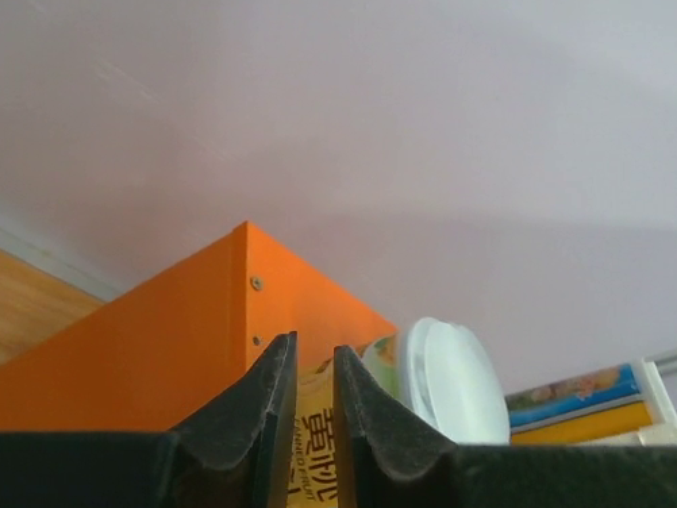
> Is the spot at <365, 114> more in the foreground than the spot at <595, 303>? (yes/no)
Yes.
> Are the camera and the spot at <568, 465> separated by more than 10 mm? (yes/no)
Yes.
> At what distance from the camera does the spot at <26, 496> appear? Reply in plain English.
Somewhere near 30 mm.
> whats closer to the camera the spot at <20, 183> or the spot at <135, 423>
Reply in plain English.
The spot at <135, 423> sits closer.
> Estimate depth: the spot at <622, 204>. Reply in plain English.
Depth: 594 mm.
